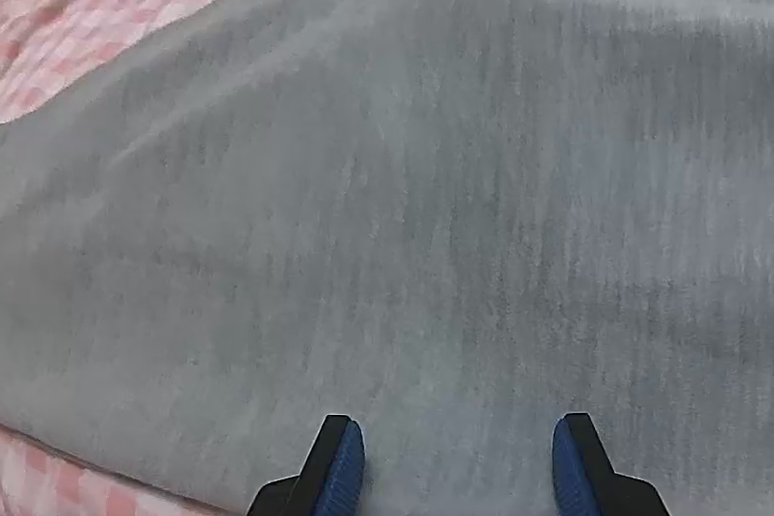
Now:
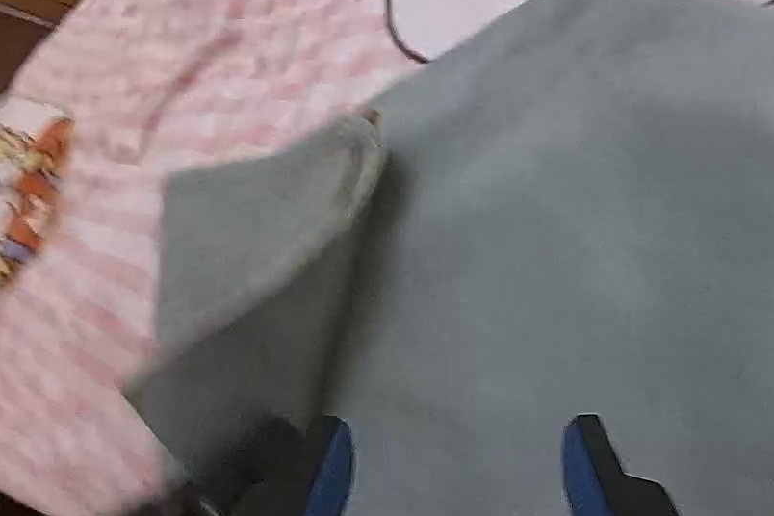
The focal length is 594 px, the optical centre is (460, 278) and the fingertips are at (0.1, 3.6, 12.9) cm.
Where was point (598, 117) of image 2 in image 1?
[395, 1]
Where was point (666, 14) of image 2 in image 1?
out of view
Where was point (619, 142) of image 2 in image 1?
[410, 20]
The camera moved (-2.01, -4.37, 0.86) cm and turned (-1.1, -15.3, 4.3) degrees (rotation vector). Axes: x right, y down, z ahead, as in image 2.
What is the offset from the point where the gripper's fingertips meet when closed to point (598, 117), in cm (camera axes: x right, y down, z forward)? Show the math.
In image 1: (395, 1)
Lens distortion: too large to triangulate
Depth: about 16.5 cm
Right of the camera: about 4.0 cm
Down from the camera: about -4.7 cm
Offset = (right, down, depth) - fingertips = (4.0, -4.7, 16.5) - (0.1, 3.6, 12.9) = (3.9, -8.3, 3.6) cm
Would closing now pinch that exact spot? no
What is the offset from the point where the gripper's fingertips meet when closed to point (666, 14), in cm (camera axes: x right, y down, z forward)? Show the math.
In image 1: out of view, so can't triangulate
Depth: about 15.2 cm
Right of the camera: about 5.9 cm
Down from the camera: about -7.6 cm
Offset = (right, down, depth) - fingertips = (5.9, -7.6, 15.2) - (0.1, 3.6, 12.9) = (5.8, -11.2, 2.3) cm
Would closing now pinch that exact spot? no
